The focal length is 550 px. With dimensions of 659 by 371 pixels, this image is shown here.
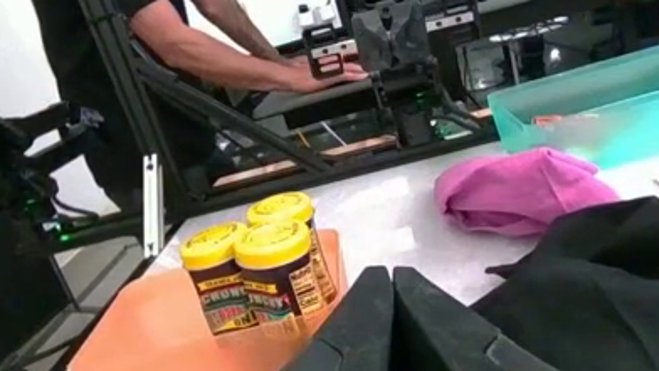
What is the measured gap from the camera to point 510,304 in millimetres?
311

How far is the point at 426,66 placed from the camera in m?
0.700

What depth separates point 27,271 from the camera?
8.438 feet

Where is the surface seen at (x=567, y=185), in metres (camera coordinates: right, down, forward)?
(0.183, 0.000, 0.414)

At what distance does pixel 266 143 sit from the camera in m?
0.795

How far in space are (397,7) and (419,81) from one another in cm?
16.6

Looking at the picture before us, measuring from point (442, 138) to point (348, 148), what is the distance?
150 mm

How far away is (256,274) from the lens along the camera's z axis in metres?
0.341

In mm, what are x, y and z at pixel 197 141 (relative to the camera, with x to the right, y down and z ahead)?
(-203, -67, 848)

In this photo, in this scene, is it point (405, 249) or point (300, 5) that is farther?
point (300, 5)

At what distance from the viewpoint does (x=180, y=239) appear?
0.746 m

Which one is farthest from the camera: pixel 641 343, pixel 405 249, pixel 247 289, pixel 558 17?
pixel 558 17

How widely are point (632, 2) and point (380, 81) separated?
2689 mm

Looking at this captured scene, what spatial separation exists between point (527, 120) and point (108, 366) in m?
0.557

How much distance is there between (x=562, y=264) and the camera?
1.016 ft

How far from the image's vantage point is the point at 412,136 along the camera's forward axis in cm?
75.5

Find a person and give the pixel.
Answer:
(158, 9)

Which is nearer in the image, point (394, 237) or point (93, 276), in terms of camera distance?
point (394, 237)
